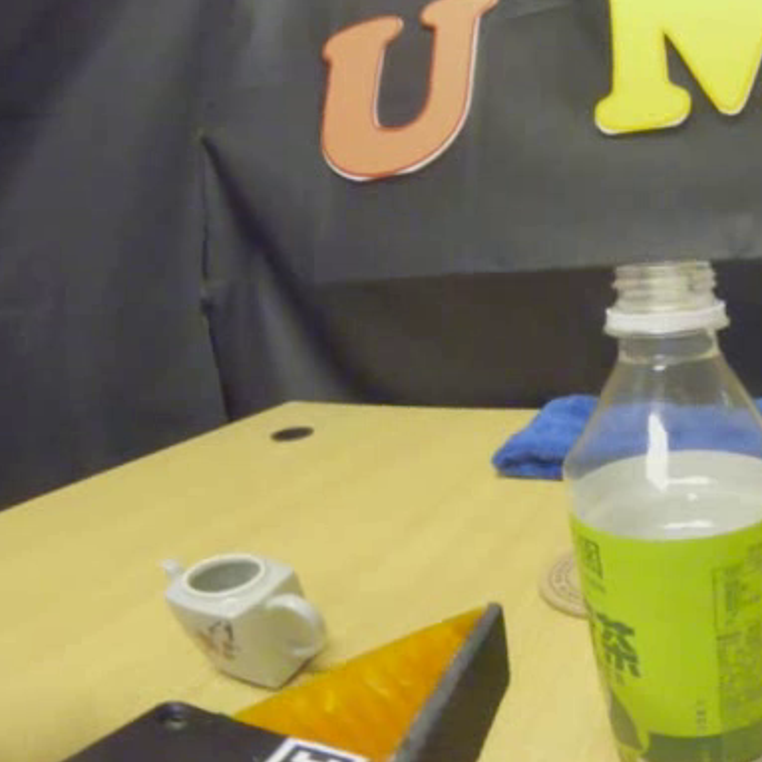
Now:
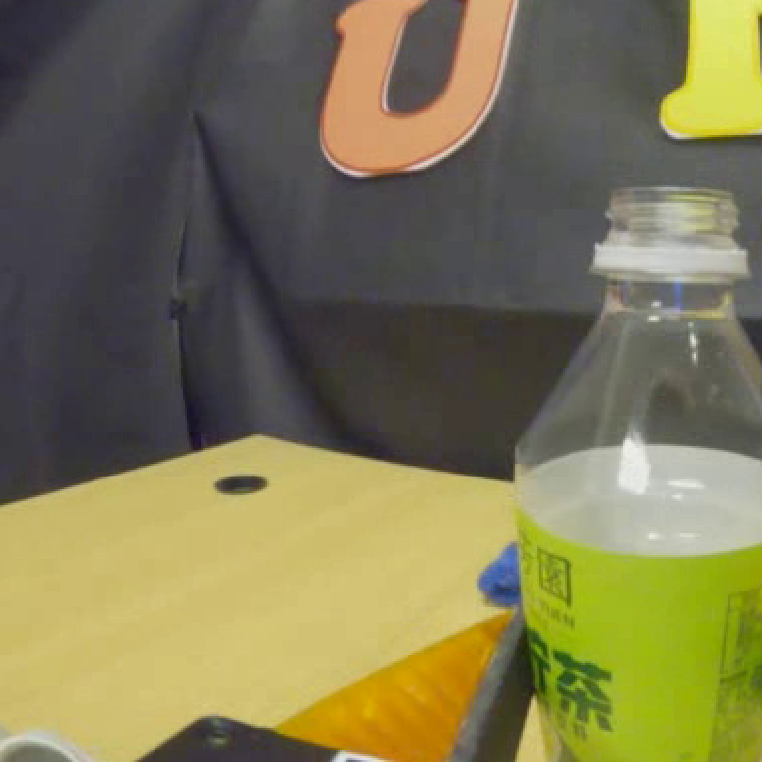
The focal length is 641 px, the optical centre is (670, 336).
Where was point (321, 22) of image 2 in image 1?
[308, 50]
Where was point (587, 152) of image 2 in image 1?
[542, 147]
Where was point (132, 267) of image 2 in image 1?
[160, 272]
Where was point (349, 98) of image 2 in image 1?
[343, 116]
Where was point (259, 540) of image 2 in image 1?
[319, 459]
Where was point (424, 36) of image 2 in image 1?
[402, 62]
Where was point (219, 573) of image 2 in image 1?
[294, 481]
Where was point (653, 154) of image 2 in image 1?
[592, 146]
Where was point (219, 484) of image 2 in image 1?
[271, 436]
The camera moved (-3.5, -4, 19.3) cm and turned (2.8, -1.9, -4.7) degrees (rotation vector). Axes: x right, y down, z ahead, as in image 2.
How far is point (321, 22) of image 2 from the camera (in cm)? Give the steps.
Same point in image 1: (308, 50)
Lens distortion: too large to triangulate
Estimated depth ≈ 76.9 cm
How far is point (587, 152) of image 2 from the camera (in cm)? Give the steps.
Same point in image 1: (542, 147)
Lens distortion: too large to triangulate
Estimated depth ≈ 59.2 cm
